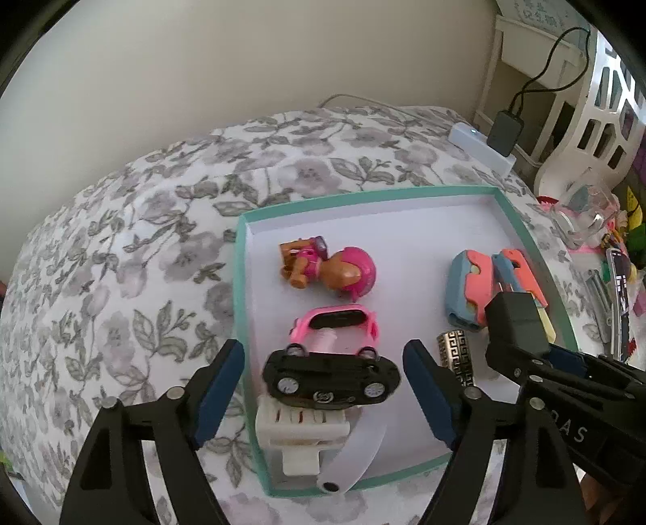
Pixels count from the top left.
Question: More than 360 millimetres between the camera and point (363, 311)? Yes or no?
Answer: No

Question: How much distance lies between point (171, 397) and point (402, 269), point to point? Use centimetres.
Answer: 20.1 centimetres

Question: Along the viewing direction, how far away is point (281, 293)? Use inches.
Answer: 8.3 inches

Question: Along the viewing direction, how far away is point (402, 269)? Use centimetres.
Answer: 21.6 centimetres

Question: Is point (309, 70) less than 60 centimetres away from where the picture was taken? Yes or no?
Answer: Yes

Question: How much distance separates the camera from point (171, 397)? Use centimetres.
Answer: 6.3 centimetres

